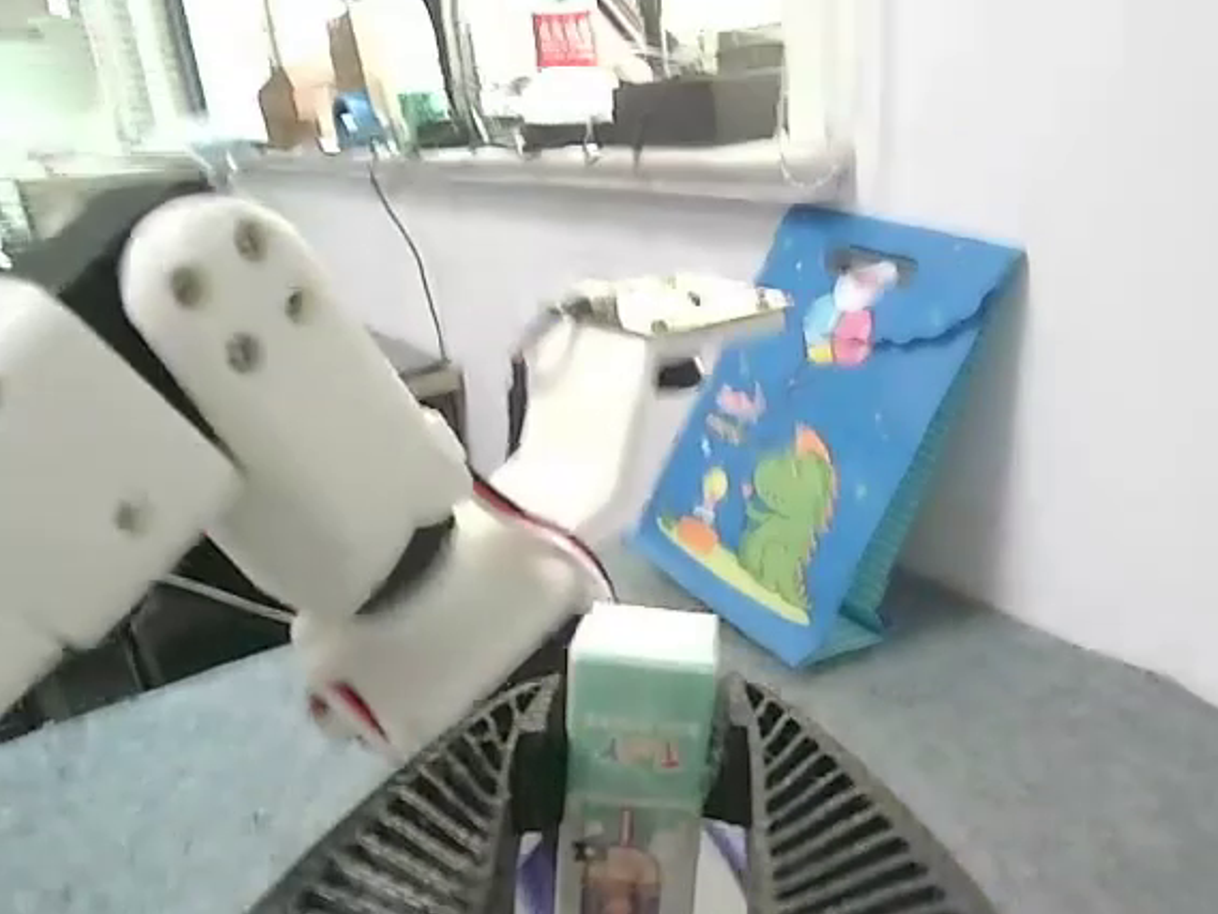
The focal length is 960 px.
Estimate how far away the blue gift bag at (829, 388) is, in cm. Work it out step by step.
True span ≈ 27.0 cm
Endpoints: (741, 630), (891, 222)
Span in the image = √((891 − 741)² + (630 − 222)²) = 435 px
Distance from the camera = focal length × true span / span in the image = 960 × 27.0 / 435 = 59.6 cm
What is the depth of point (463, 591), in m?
0.172
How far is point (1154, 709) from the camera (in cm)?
51.7
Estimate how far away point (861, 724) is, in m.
0.520
